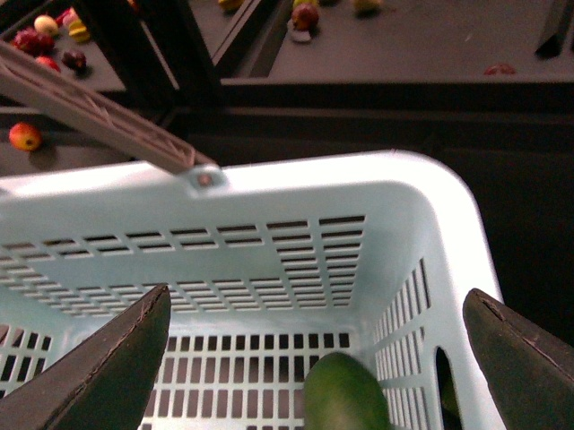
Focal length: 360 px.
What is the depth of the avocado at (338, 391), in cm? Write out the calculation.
True size ≈ 6.2 cm
Edge pixels: (303, 391), (382, 391)
Size in pixels = 382 - 303 = 79 px
Depth = focal length * true size / size in pixels = 360 * 6.2 / 79 = 28.3 cm
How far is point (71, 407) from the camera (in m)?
0.06
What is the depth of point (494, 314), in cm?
8.6
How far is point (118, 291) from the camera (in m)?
0.29
